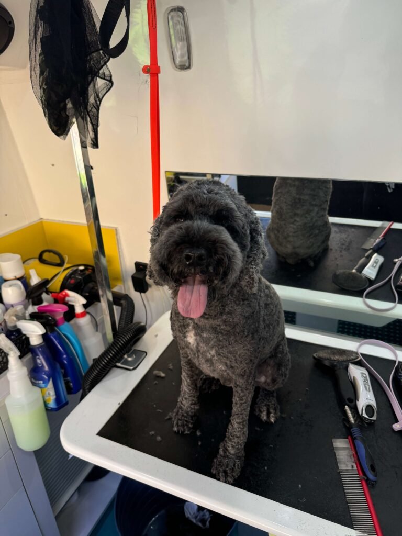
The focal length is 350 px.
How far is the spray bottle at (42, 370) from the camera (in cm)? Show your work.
Opposite edges: (25, 319), (58, 410)
Actual span ≈ 30.1 cm
Span in the image = √((58 − 25)² + (410 − 319)²) = 97 px
Distance from the camera = focal length × actual span ÷ span in the image = 350 × 30.1 ÷ 97 = 108.6 cm
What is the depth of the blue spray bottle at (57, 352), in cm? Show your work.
Opposite edges: (37, 311), (77, 392)
Actual span ≈ 29.8 cm
Span in the image = √((77 − 37)² + (392 − 311)²) = 90 px
Distance from the camera = focal length × actual span ÷ span in the image = 350 × 29.8 ÷ 90 = 115.9 cm
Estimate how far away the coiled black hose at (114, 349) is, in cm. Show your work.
Opposite edges: (116, 292), (80, 400)
Actual span ≈ 36.0 cm
Span in the image = √((116 − 80)² + (400 − 292)²) = 114 px
Distance from the camera = focal length × actual span ÷ span in the image = 350 × 36.0 ÷ 114 = 110.5 cm
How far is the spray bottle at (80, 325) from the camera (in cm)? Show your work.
Opposite edges: (64, 289), (99, 354)
Actual span ≈ 27.2 cm
Span in the image = √((99 − 64)² + (354 − 289)²) = 74 px
Distance from the camera = focal length × actual span ÷ span in the image = 350 × 27.2 ÷ 74 = 128.6 cm
